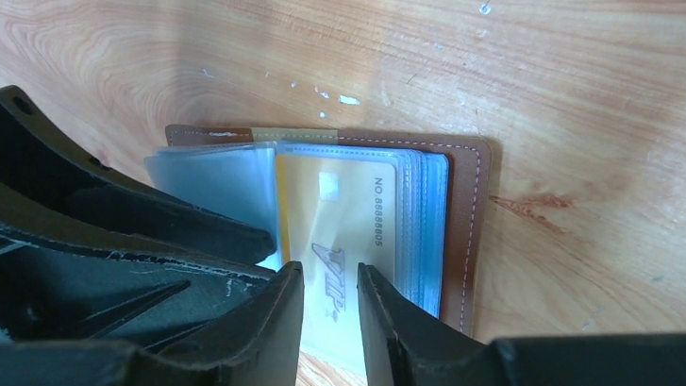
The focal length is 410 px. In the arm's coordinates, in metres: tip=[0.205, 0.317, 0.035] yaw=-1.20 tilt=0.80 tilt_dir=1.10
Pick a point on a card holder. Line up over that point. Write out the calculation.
Card holder: at (465, 150)
Spot straight below the gripper: (336, 263)
Error right in the picture ≈ 0.043 m
Error up in the picture ≈ 0.045 m
Picture right, in the arm's axes = (cos(yaw), sin(yaw)) = (cos(-1.20), sin(-1.20)) = (0.362, -0.932)
Picture up, in the arm's axes = (-sin(yaw), cos(yaw)) = (0.932, 0.362)
Move = error right * picture right + error up * picture up = 0.043 * (0.362, -0.932) + 0.045 * (0.932, 0.362) = (0.058, -0.024) m
Goal = tip + move = (0.205, 0.317) + (0.058, -0.024) = (0.263, 0.293) m
Distance to move = sqrt(0.058^2 + (-0.024)^2) = 0.063 m
Lined up before moving (within 0.02 m)? 0.063 >= 0.02, so no
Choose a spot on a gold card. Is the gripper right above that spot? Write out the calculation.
Gold card: at (335, 191)
Spot straight below the gripper: (336, 263)
Error right in the picture ≈ 0.000 m
Error up in the picture ≈ 0.029 m
Picture right, in the arm's axes = (cos(yaw), sin(yaw)) = (cos(-1.20), sin(-1.20)) = (0.362, -0.932)
Picture up, in the arm's axes = (-sin(yaw), cos(yaw)) = (0.932, 0.362)
Move = error right * picture right + error up * picture up = 0.000 * (0.362, -0.932) + 0.029 * (0.932, 0.362) = (0.027, 0.010) m
Goal = tip + move = (0.205, 0.317) + (0.027, 0.010) = (0.232, 0.327) m
Distance to move = sqrt(0.027^2 + 0.010^2) = 0.029 m
Lined up (within 0.02 m)? 0.029 >= 0.02, so no
